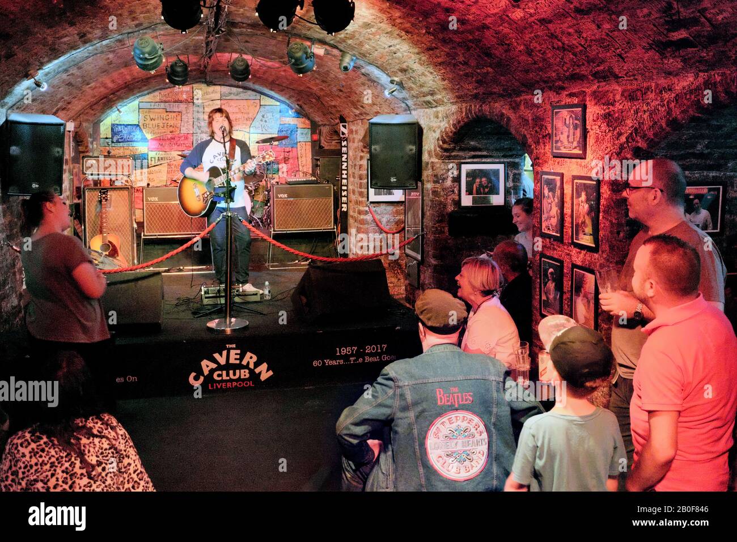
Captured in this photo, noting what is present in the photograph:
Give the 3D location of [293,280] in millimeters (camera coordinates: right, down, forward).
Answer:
(-835, 111, 7758)

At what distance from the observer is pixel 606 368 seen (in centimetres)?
216

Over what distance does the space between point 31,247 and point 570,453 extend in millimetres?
2888

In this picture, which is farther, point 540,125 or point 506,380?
point 540,125

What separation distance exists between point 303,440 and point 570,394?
2708mm

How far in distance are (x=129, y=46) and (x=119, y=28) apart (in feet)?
3.88

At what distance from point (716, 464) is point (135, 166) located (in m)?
12.2

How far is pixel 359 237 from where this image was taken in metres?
8.98

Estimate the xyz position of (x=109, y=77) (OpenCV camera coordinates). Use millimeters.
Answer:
(-3300, -2456, 8812)

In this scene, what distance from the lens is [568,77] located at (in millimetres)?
4516

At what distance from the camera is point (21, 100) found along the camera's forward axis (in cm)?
672

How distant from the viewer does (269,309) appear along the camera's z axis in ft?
20.0

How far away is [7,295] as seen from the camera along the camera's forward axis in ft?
21.0

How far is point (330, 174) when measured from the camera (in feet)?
38.4

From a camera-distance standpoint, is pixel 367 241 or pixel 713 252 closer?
pixel 713 252

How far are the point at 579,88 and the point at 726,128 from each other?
3.15ft

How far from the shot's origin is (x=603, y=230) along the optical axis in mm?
4363

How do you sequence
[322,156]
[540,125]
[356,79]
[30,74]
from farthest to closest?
[322,156] > [356,79] > [30,74] > [540,125]

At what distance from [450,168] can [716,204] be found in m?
2.92

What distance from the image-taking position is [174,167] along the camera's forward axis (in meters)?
13.2

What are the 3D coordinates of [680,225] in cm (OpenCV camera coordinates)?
(140, -20, 310)

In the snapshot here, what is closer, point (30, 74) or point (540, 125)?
point (540, 125)

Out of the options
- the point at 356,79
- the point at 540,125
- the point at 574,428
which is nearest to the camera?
the point at 574,428
